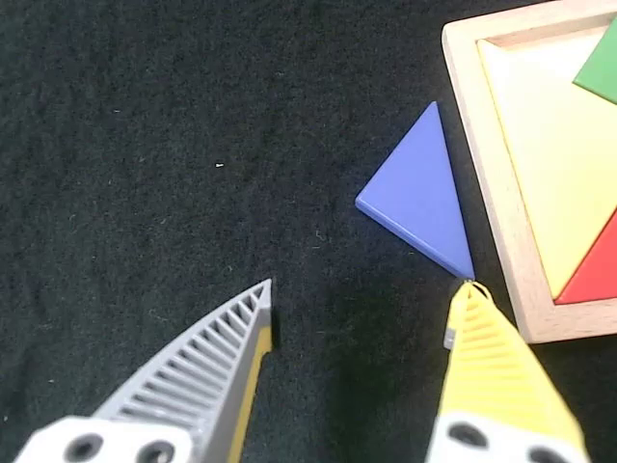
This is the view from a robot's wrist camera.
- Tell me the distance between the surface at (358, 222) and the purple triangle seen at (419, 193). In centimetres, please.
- 2.3 cm
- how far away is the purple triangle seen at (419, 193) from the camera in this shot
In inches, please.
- 6.0 in
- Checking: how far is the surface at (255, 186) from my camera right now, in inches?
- 6.5 in
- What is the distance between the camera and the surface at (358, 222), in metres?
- 0.156 m
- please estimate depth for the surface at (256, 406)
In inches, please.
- 5.7 in
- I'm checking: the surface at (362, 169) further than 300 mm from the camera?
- no
